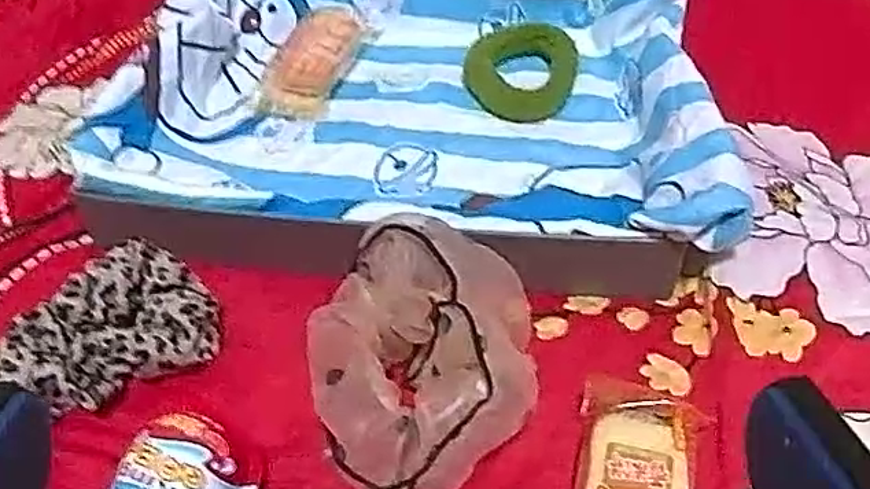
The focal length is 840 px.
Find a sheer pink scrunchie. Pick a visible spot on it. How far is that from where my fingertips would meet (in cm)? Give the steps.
Where the fingertips would meet: pixel (406, 374), depth ≈ 12.9 cm
Sheer pink scrunchie: pixel (427, 364), depth ≈ 30.4 cm
Forward = object depth - fingertip depth = 30.4 - 12.9 = 17.5 cm
Right of the fingertips ≈ 0.9 cm
Down from the fingertips ≈ 4.6 cm
Total distance = √(forward² + right² + down²) = √(17.5² + 0.9² + 4.6²) = 18.1 cm
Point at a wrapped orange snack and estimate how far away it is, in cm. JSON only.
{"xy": [321, 51], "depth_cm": 51.4}
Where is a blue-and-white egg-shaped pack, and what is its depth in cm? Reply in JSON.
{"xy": [179, 484], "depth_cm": 29.0}
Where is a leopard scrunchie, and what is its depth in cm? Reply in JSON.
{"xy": [110, 323], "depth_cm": 35.0}
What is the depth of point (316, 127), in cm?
48.2
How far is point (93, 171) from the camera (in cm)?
39.9
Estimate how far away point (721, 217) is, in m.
0.341
